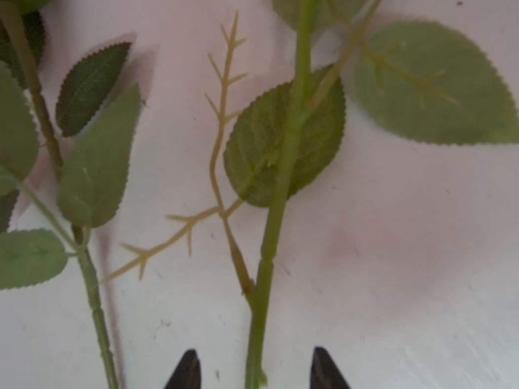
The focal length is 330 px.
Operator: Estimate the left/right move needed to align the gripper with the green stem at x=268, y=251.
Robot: right by 0.3 inches
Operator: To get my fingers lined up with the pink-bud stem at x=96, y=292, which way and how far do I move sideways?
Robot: left by 2.6 inches
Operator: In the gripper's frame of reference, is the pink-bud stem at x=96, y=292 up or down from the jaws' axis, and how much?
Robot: down by 0.8 inches
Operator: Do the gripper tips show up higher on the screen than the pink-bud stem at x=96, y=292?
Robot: no
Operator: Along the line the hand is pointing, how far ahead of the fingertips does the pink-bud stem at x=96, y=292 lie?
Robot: 1.9 inches
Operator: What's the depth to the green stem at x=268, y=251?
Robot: 4.8 inches
